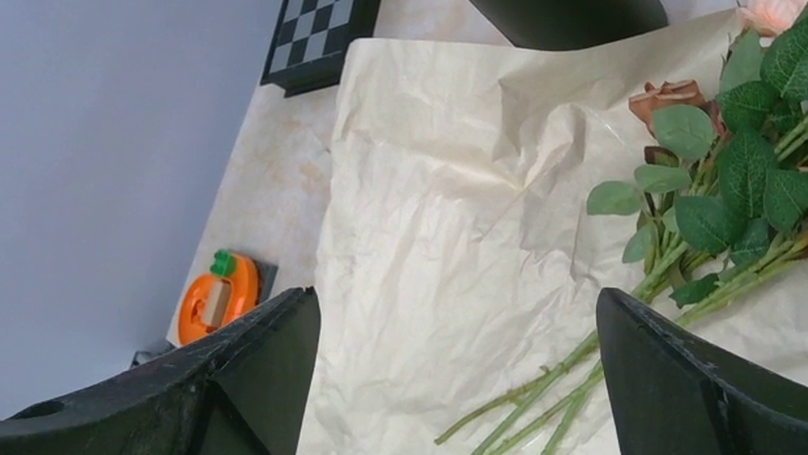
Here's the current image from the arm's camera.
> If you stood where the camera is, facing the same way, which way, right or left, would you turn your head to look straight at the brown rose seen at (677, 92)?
Right
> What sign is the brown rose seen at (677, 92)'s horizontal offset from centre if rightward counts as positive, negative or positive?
Positive
